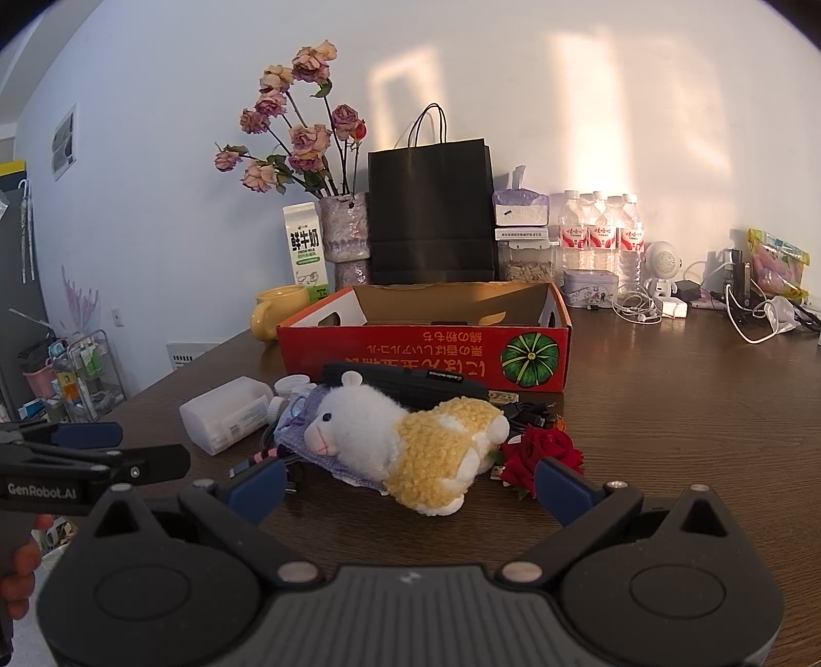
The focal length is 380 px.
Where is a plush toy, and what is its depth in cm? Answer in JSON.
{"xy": [426, 457], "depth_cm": 21.9}
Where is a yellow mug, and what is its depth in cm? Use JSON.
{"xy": [277, 304], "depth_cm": 60.2}
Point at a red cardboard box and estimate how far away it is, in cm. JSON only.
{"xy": [503, 334], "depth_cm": 36.3}
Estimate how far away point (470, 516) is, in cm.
23.8
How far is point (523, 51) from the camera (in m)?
0.590
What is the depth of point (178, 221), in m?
1.048
